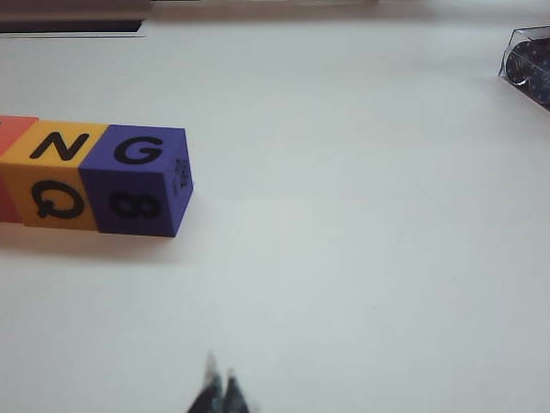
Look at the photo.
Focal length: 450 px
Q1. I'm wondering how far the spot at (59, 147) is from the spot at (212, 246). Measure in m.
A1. 0.112

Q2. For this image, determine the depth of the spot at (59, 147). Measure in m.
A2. 0.281

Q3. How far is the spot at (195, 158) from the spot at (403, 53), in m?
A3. 0.305

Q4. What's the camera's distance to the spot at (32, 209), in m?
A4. 0.290

